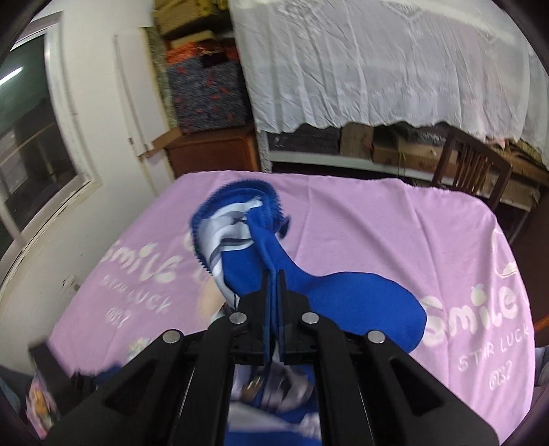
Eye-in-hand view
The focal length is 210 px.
I'm checking: the lilac cloth at (360,220) further than 30 inches from the camera? Answer in JSON.
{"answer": false}
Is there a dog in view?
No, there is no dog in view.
Is the surface at (202,200) in excess of 7.5 inches from the lens? Answer in JSON.
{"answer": true}
Which of the surface at (336,235) and the surface at (99,258) is the camera farther from? Answer in JSON.
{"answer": "surface at (99,258)"}
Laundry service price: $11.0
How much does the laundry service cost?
$11.0
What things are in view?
Blue cloth, pink floral sheet, white curtain, wooden chair, window, black gripper
Compute the depth of the surface at (191,270) in camera coordinates. Answer in inches. Roughly is fine. Answer in JSON.
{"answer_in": 13}
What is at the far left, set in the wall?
A window
